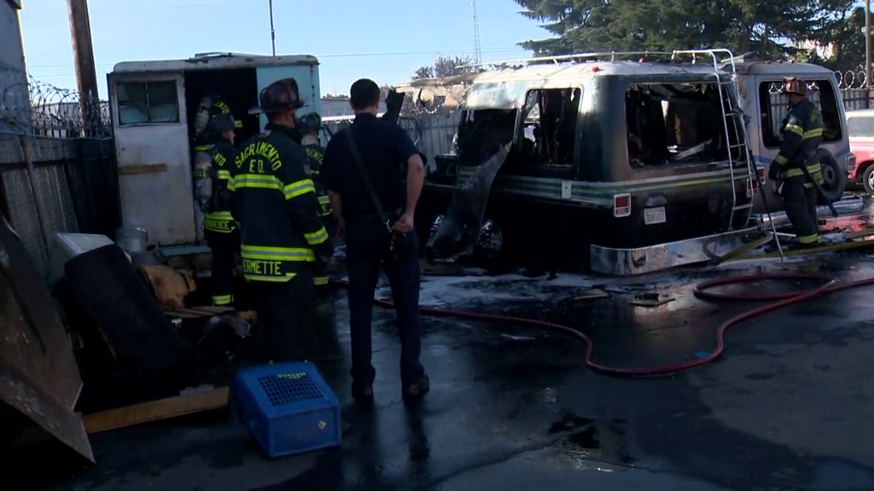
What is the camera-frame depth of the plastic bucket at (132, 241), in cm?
832.0
